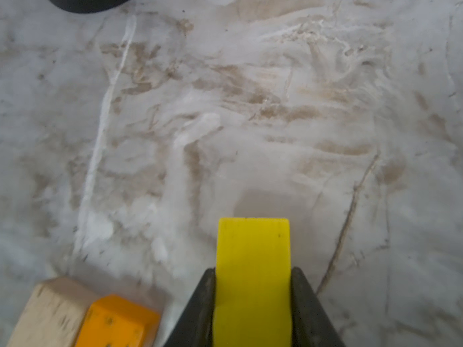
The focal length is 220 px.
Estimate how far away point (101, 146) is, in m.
0.134
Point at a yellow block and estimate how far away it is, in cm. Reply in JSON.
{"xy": [252, 311], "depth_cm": 8.4}
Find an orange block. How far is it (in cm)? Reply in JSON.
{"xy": [119, 327], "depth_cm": 9.4}
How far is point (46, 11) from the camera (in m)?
0.172
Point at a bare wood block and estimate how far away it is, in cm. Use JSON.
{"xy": [50, 320], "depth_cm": 9.8}
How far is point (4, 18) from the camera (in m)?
0.176
